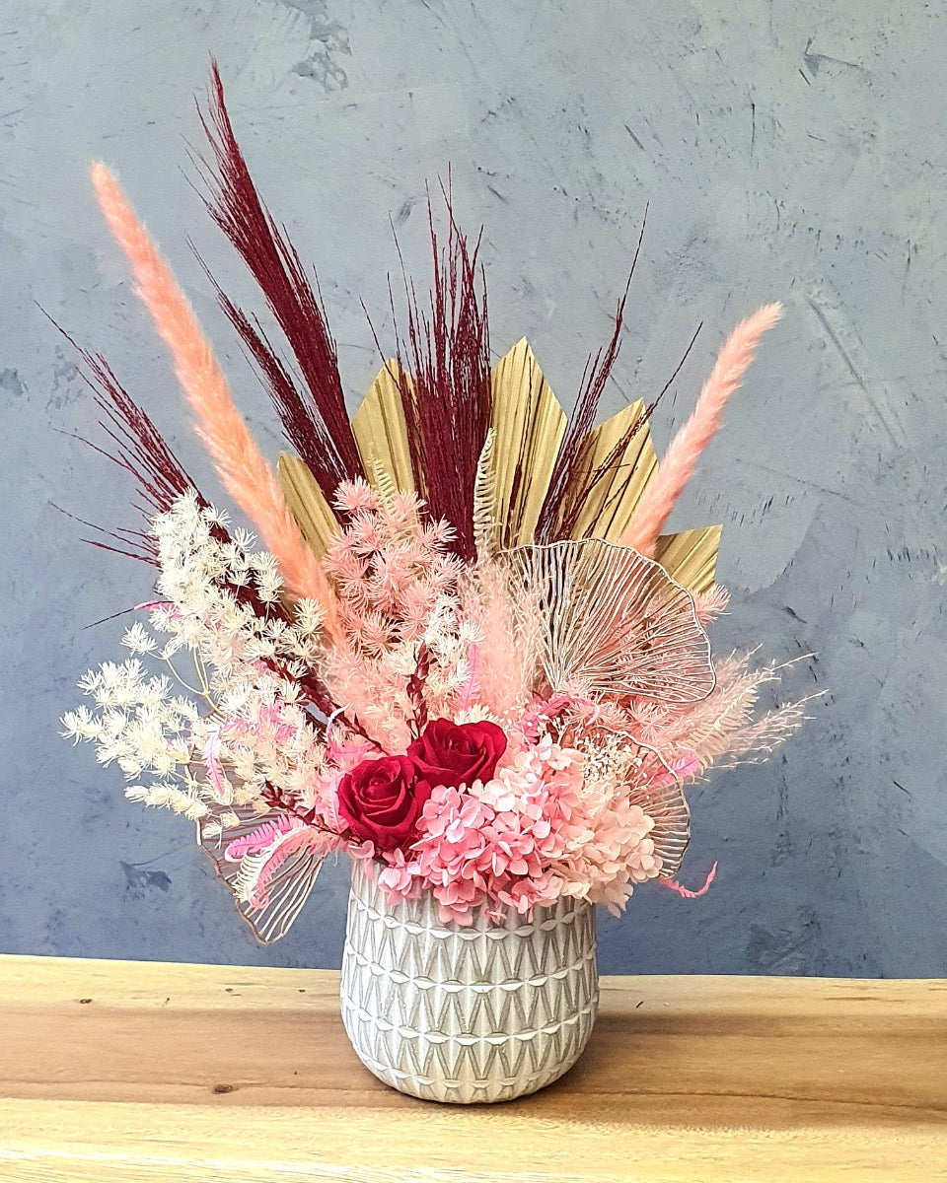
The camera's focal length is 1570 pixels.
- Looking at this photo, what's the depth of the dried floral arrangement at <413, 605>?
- 87.5cm
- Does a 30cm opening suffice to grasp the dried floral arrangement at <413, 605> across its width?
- no
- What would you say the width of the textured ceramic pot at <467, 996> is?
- 14.1cm
